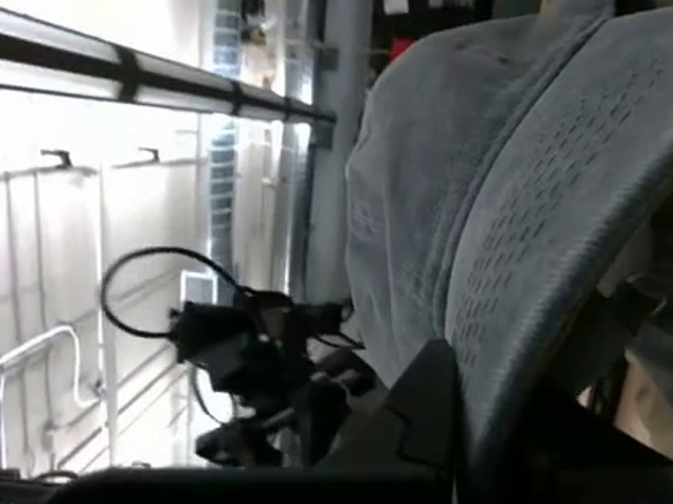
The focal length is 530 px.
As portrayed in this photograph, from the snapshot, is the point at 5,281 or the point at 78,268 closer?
the point at 5,281

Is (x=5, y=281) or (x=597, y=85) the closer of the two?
(x=597, y=85)

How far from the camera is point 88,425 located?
364.0 cm

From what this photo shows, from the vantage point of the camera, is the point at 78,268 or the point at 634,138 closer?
the point at 634,138

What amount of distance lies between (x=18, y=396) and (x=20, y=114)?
4.905ft

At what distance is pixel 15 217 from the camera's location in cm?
291.9

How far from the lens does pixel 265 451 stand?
0.482m

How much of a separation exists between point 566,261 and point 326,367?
1.384ft

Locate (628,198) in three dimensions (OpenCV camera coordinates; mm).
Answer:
(41, -8, 69)

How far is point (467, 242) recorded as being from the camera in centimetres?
10.2

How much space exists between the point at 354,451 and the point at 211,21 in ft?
15.527

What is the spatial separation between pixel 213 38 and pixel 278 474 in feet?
15.459

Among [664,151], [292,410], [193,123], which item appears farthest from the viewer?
[193,123]

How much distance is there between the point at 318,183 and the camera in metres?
5.508

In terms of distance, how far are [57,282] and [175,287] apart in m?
1.231

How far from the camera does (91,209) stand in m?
3.454

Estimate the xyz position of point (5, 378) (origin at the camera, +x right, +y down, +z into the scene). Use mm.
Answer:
(-1711, 666, 2950)

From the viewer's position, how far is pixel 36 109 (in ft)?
9.672

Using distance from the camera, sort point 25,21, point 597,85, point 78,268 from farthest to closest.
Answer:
1. point 78,268
2. point 25,21
3. point 597,85

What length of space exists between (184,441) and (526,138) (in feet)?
16.576

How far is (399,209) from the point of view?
0.425 feet

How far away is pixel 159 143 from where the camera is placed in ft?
13.127

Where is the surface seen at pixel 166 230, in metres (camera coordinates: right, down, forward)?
(-1.281, -0.156, 4.214)
